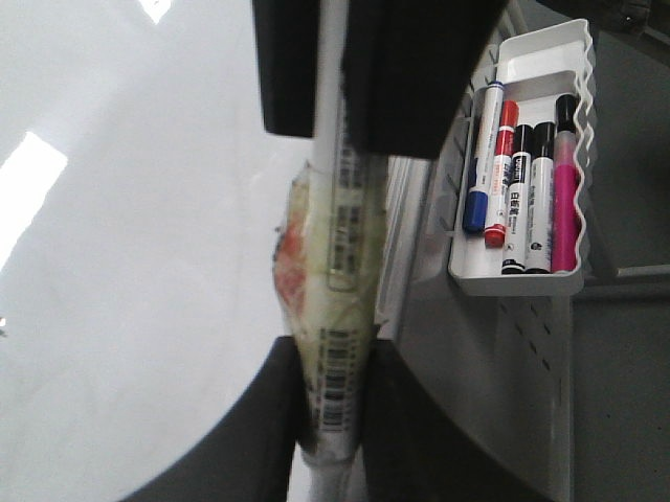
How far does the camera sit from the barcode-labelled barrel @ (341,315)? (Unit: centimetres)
9.1 cm
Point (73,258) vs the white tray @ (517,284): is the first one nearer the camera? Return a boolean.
true
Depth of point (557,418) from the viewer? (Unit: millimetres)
546 mm
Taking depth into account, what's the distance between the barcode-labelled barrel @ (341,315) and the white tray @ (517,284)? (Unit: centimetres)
28.3 cm
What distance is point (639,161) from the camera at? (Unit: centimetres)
115.7 cm
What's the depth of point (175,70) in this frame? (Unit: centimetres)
22.1 cm
